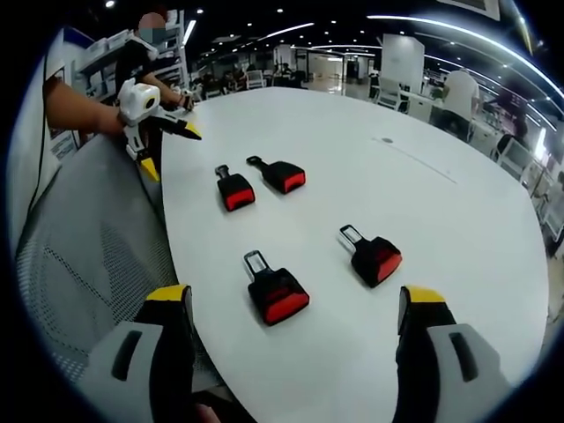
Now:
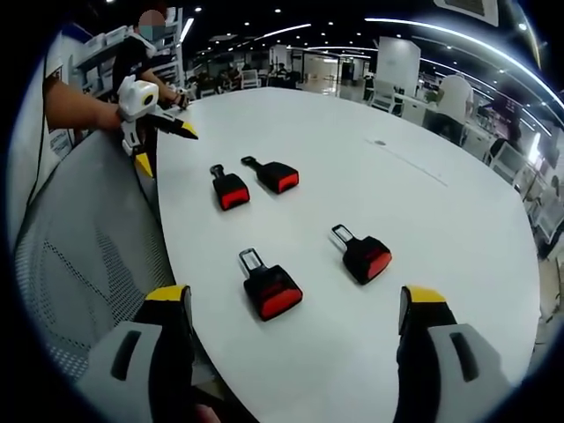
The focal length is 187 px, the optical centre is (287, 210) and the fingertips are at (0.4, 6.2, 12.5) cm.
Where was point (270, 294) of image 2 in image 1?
[275, 299]
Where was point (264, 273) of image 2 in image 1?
[270, 276]
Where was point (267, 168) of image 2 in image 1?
[273, 168]
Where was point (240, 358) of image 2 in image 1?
[243, 363]
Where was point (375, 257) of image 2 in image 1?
[385, 259]
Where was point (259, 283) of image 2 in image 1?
[264, 287]
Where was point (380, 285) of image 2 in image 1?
[389, 287]
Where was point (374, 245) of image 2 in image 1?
[383, 246]
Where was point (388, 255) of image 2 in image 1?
[398, 256]
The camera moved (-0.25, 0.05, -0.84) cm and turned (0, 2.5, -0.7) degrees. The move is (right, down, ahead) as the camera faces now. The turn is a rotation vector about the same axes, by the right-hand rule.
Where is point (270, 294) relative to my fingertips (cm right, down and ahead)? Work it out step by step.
Match in image 1: (275, 299)
Lens distortion: small
Without the rotation = (275, 299) rotated by (0, -2.5, 0.7) degrees = (266, 299)
Parallax in y = 299 - 294 = 5 px, too small to triangulate
Depth ≈ 17.2 cm
Right of the camera ≈ -1.7 cm
Down from the camera ≈ 8.4 cm
From the fingertips = (right, down, depth) - fingertips = (-1.7, 8.4, 17.2) - (0.4, 6.2, 12.5) = (-2.1, 2.2, 4.7) cm
Would closing now pinch that exact spot? no
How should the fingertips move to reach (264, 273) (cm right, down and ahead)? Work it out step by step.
Match in image 1: (270, 276)
Lens distortion: small
Without the rotation = (270, 276) rotated by (0, -2.5, 0.7) degrees = (261, 276)
Parallax in x = 261 - 264 = -3 px, too small to triangulate
Depth ≈ 19.4 cm
Right of the camera ≈ -2.4 cm
Down from the camera ≈ 6.9 cm
From the fingertips = (right, down, depth) - fingertips = (-2.4, 6.9, 19.4) - (0.4, 6.2, 12.5) = (-2.8, 0.7, 6.9) cm
Would closing now pinch that exact spot? no
